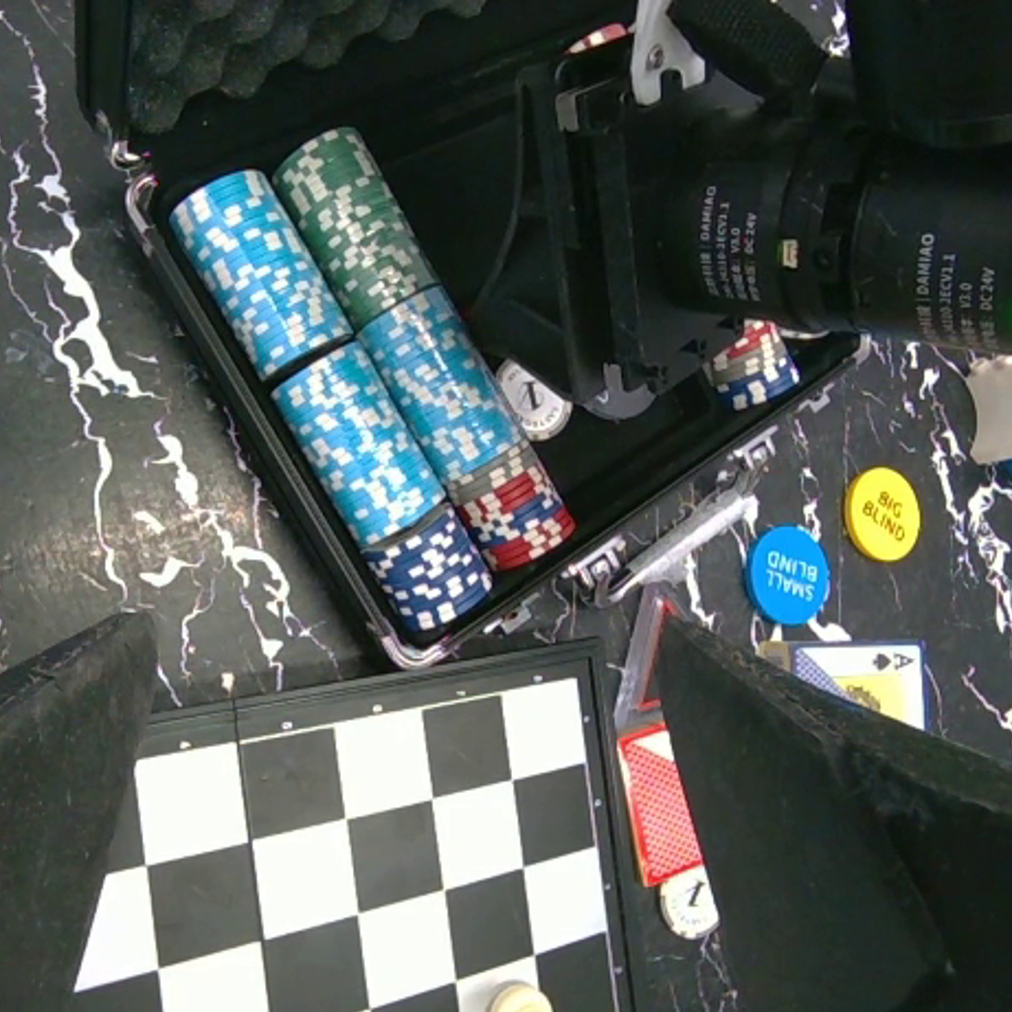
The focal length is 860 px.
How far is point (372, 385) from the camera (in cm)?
31.5
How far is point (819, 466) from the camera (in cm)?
45.3
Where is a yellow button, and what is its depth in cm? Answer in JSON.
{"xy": [881, 508], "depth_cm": 46.0}
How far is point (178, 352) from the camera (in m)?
0.337
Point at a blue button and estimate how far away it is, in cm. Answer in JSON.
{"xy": [789, 571], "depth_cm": 43.2}
